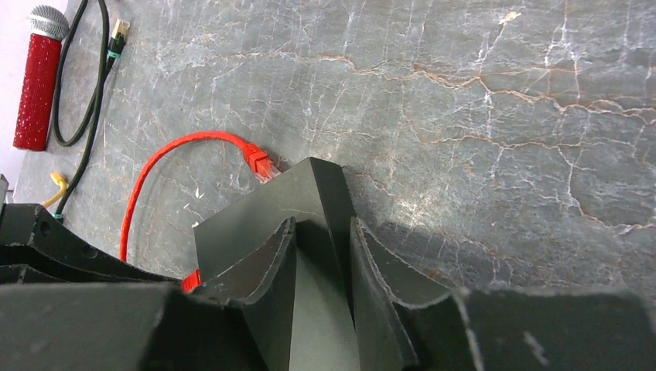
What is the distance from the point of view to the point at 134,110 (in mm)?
345

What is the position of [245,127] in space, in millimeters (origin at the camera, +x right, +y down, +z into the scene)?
(-55, -40, 226)

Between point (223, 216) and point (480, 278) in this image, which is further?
point (223, 216)

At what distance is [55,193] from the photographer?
494mm

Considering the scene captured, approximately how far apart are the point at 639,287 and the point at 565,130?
0.176 feet

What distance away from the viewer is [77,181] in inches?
16.92

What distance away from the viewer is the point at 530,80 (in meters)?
0.124

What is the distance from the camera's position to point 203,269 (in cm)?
19.1

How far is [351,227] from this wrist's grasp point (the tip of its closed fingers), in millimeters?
23

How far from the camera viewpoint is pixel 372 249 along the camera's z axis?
0.340 ft

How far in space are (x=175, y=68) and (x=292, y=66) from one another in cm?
15.1

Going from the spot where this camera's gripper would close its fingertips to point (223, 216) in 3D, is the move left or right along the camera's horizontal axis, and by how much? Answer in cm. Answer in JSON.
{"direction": "left", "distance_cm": 5.5}

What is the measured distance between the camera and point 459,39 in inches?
5.60

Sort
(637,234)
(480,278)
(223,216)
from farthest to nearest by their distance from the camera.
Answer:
(223,216) > (480,278) > (637,234)

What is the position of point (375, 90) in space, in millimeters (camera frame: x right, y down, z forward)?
(24, -48, 165)

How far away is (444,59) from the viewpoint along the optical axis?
0.476 ft

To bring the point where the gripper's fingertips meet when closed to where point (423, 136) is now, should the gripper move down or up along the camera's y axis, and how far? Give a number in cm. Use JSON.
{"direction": "up", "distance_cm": 3.9}

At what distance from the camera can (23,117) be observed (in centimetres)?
52.2

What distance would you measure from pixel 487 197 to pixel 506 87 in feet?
0.142

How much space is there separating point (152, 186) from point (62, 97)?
0.381 m

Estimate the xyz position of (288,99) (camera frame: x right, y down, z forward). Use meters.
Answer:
(-0.023, -0.053, 0.203)

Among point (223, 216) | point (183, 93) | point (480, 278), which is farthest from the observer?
point (183, 93)

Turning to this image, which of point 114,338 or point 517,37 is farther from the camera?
point 517,37

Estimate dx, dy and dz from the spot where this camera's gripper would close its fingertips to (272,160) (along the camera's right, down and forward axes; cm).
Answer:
(-3.2, -3.3, 5.6)

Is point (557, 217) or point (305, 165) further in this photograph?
point (305, 165)

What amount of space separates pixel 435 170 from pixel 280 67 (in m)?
0.123

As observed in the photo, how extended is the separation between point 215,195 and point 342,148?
4.40 inches
